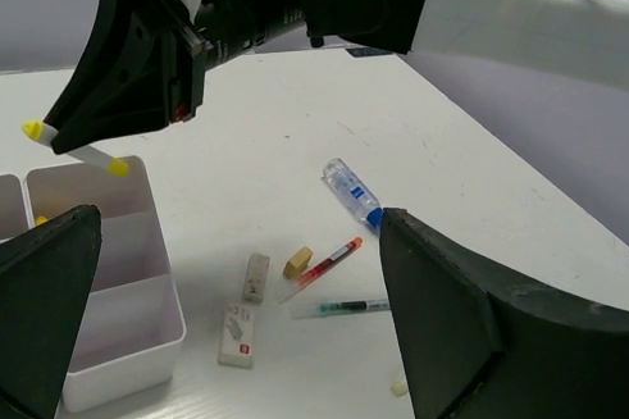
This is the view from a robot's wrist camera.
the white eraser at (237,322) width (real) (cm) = 3
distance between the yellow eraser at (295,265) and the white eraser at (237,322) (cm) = 9
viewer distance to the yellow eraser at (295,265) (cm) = 53
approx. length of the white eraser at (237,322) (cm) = 6
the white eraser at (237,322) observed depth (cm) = 47
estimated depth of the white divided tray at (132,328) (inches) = 17
